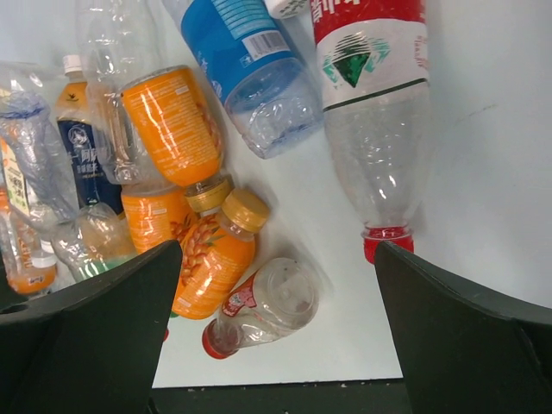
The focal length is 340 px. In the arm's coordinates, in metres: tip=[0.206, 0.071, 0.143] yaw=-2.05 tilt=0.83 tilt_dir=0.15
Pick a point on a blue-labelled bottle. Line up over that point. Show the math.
Blue-labelled bottle: pixel (242, 69)
Going straight down, the gripper lands at: (349, 208)
Offset right in the picture: about -0.066 m
Offset up in the picture: about 0.088 m
Picture right, in the arm's axes = (cos(yaw), sin(yaw)) = (cos(-2.05), sin(-2.05)) = (-0.461, -0.887)
Picture up, in the arm's axes = (-sin(yaw), cos(yaw)) = (0.887, -0.461)
Move = offset right * picture right + offset up * picture up = -0.066 * (-0.461, -0.887) + 0.088 * (0.887, -0.461) = (0.108, 0.018) m
Goal = tip + move = (0.206, 0.071) + (0.108, 0.018) = (0.314, 0.089) m
Length of the move = sqrt(0.108^2 + 0.018^2) = 0.109 m
Lined up before moving (within 0.02 m)? 0.109 >= 0.02, so no
